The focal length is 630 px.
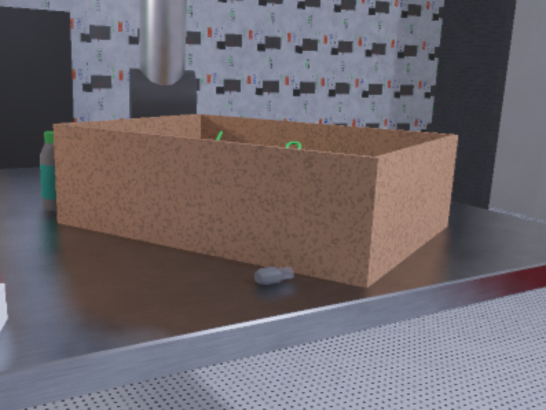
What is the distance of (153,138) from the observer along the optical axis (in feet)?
2.20

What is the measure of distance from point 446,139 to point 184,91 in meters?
0.53

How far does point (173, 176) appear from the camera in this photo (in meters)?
0.67

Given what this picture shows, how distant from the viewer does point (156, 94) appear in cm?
110.7

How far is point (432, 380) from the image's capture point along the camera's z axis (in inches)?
67.91

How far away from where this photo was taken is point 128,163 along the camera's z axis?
692 millimetres

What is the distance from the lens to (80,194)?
73.6 cm

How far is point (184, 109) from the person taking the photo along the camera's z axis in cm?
112.6

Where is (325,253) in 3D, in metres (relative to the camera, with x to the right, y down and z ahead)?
(0.049, 0.046, 0.594)

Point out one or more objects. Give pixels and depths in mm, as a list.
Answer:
- plug [273,275]: 571 mm

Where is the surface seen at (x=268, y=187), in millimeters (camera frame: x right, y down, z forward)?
(-4, -16, 612)

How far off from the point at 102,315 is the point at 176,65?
70.8cm

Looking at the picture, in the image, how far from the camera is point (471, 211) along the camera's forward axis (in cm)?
94.0
